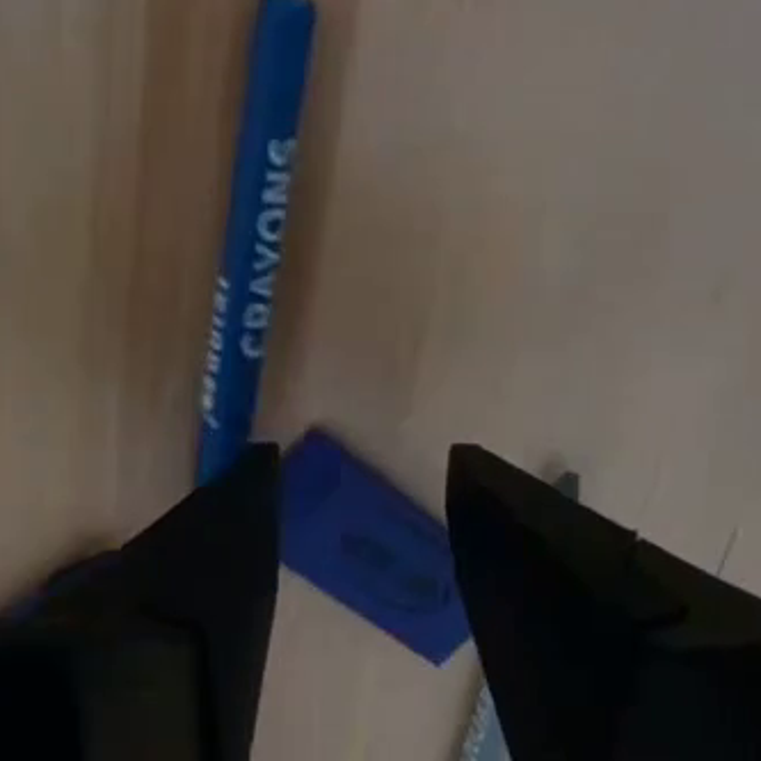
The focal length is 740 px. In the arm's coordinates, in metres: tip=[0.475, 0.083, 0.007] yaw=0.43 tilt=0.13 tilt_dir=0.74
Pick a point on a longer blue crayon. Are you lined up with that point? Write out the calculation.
Longer blue crayon: pixel (254, 247)
Going straight down, the gripper lands at: (364, 457)
Offset right in the image ≈ -0.017 m
Offset up in the image ≈ 0.035 m
Image right, in the arm's axes = (cos(yaw), sin(yaw)) = (cos(0.43), sin(0.43)) = (0.909, 0.417)
Image up, in the arm's axes = (-sin(yaw), cos(yaw)) = (-0.417, 0.909)
Move = offset right * image right + offset up * image up = -0.017 * (0.909, 0.417) + 0.035 * (-0.417, 0.909) = (-0.030, 0.025) m
New position = tip + move = (0.475, 0.083) + (-0.030, 0.025) = (0.445, 0.108) m
Distance to move = sqrt((-0.030)^2 + 0.025^2) = 0.039 m
Lined up (within 0.02 m)? 0.039 >= 0.02, so no
